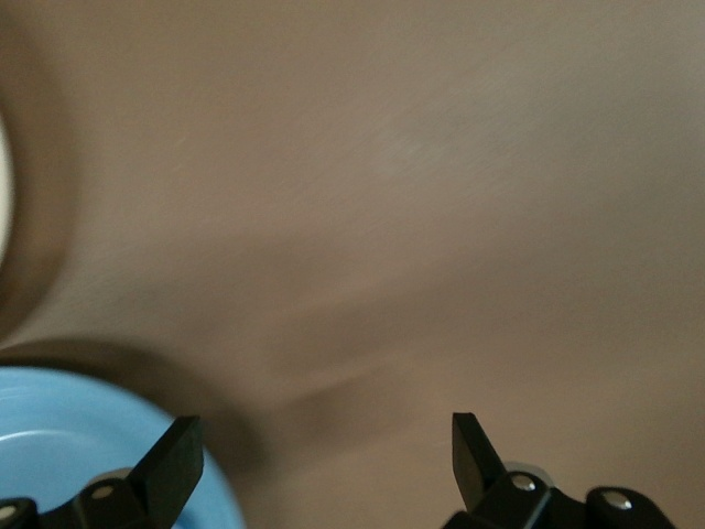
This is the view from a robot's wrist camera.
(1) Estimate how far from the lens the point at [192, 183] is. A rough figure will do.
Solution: 0.20 m
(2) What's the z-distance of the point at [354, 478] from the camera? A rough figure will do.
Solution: 0.22 m
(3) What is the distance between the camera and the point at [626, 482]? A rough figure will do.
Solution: 0.24 m
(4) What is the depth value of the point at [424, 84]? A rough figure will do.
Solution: 0.20 m
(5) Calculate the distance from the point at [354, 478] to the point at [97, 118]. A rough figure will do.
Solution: 0.22 m
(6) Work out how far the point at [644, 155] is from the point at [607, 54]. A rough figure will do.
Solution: 0.06 m
